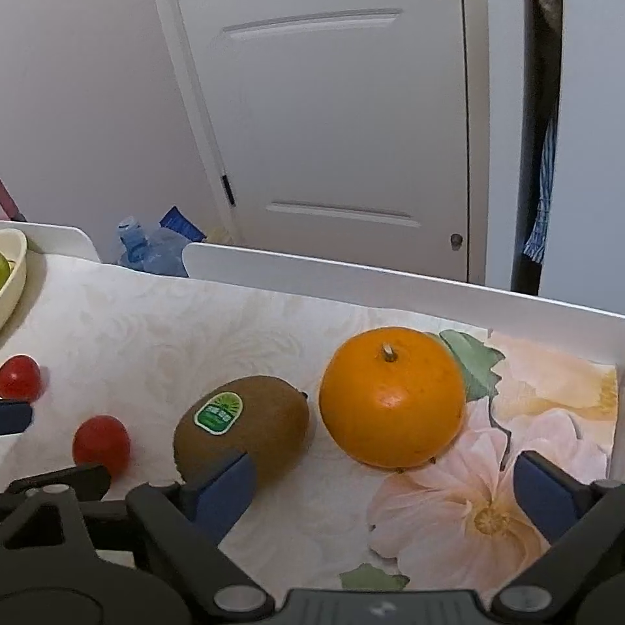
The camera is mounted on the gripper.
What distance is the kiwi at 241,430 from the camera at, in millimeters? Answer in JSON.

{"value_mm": 188}

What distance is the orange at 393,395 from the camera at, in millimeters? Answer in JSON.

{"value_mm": 183}

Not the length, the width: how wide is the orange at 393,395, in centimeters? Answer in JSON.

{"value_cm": 6.1}

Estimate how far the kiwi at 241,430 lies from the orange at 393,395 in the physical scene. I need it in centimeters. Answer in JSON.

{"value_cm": 6.3}

